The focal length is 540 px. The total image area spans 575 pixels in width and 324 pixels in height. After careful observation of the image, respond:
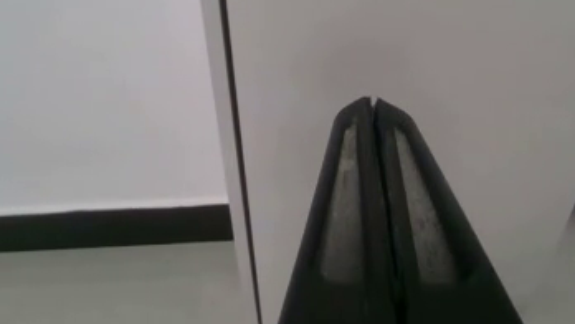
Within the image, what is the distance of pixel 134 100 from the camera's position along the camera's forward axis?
665 millimetres

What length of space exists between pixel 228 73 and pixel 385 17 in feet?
0.290

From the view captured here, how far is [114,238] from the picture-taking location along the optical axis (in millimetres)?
811

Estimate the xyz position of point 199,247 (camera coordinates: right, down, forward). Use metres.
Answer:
(-0.130, 0.126, 0.821)

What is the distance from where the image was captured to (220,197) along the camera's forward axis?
77.8cm

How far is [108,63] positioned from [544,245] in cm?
49.7

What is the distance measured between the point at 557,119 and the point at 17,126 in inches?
24.32

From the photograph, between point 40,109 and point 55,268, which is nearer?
point 40,109

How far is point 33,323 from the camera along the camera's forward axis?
2.461 ft

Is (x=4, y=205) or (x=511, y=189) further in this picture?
(x=4, y=205)

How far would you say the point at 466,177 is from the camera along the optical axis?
364 mm

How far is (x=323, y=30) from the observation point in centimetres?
27.9

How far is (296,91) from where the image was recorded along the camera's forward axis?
0.996 ft

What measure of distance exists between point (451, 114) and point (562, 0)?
0.089m

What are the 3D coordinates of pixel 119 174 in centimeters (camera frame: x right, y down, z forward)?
(-22.4, 1.6, 74.7)

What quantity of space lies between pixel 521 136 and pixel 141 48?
0.436 m

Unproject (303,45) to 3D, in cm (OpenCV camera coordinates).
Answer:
(0.9, -6.2, 28.4)

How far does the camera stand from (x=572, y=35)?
0.959 feet

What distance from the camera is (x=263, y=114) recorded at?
312mm

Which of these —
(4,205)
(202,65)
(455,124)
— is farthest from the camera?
(4,205)

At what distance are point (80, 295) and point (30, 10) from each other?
39.4 cm

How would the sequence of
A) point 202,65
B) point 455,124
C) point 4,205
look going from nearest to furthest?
1. point 455,124
2. point 202,65
3. point 4,205

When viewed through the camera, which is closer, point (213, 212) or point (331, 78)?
point (331, 78)
